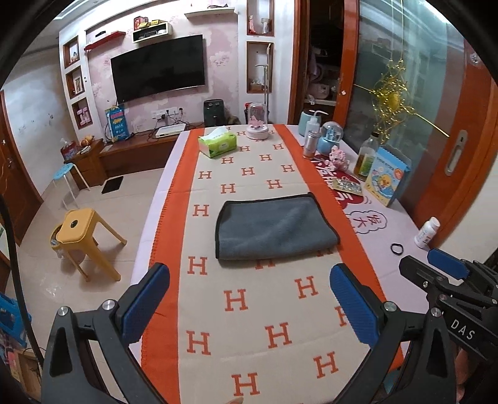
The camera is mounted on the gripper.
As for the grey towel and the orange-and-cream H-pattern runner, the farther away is the grey towel.
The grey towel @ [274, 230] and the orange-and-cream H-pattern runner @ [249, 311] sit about 20 centimeters from each other.
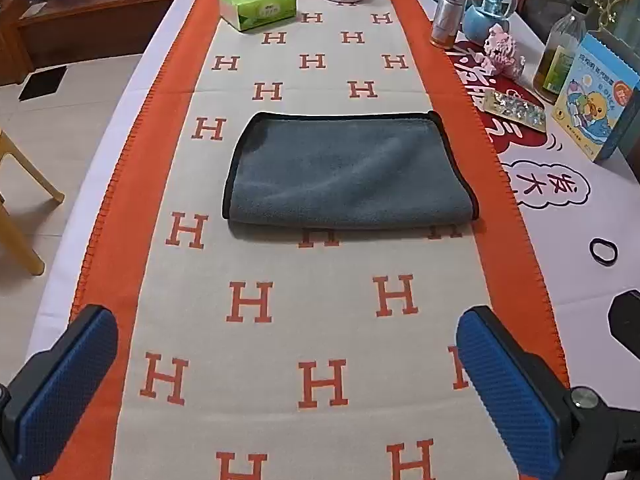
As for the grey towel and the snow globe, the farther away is the snow globe.
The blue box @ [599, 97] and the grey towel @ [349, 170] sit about 43 centimeters from each other.
